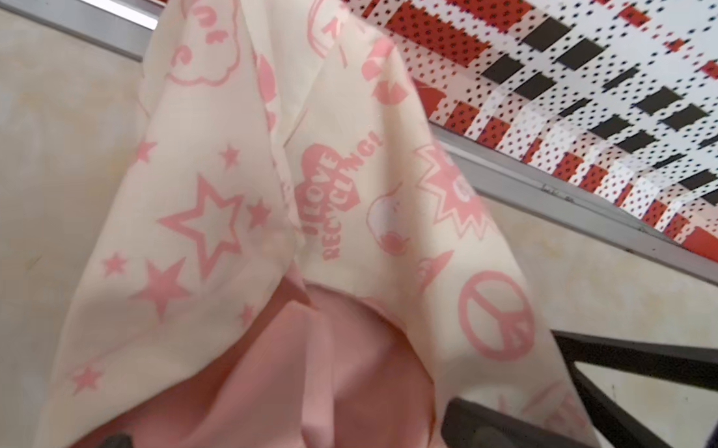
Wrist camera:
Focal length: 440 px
Prompt: Can you tell how far point (41, 52) is from the camera? Answer in millimetres. Digits only.
Response: 175

Prompt: Estimate the distance between the camera and point (439, 306). Answer in millimetres. Digits only.
Response: 179

Prompt: Give the depth of point (626, 306) relative to the camera. Answer in millimetres. Digits only.
Response: 343

Prompt: Could you estimate how far point (302, 208) is from the camera? Answer in millimetres. Digits only.
Response: 196

Prompt: At what distance from the camera does point (157, 342) appear? Answer in millimetres. Digits only.
Response: 108

Prompt: What distance is point (102, 151) from the camera at? Answer in millimetres. Digits only.
Response: 176

Prompt: Compute the depth of point (162, 410) in camera coordinates. Answer in millimetres. Digits only.
Response: 110

Prompt: Please give distance of point (41, 52) from point (102, 151). Answer in millimetres. Digits only.
Response: 52

